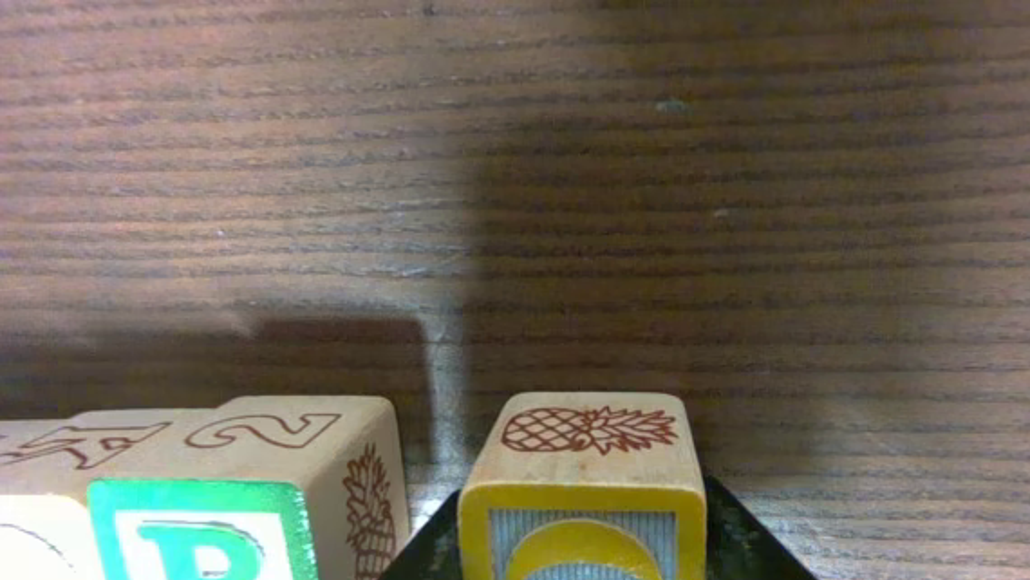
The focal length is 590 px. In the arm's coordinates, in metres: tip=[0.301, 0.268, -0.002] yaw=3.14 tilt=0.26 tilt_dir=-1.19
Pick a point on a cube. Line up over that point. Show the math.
Cube: at (584, 499)
Where the gripper would land: (571, 538)
Offset right in the image ≈ 0.003 m
Offset up in the image ≈ 0.017 m
Image right, in the arm's axes = (cos(yaw), sin(yaw)) = (cos(3.14), sin(3.14)) = (-1.000, 0.002)
Image up, in the arm's axes = (-sin(yaw), cos(yaw)) = (-0.002, -1.000)
Move = offset right · image right + offset up · image up = 0.003 · (-1.000, 0.002) + 0.017 · (-0.002, -1.000) = (-0.003, -0.017) m
Target = tip + move = (0.301, 0.268) + (-0.003, -0.017) = (0.298, 0.251) m
Length of the move = √((-0.003)² + (-0.017)²) = 0.017 m
Lined up already (within 0.02 m)? 0.017 < 0.02, so yes
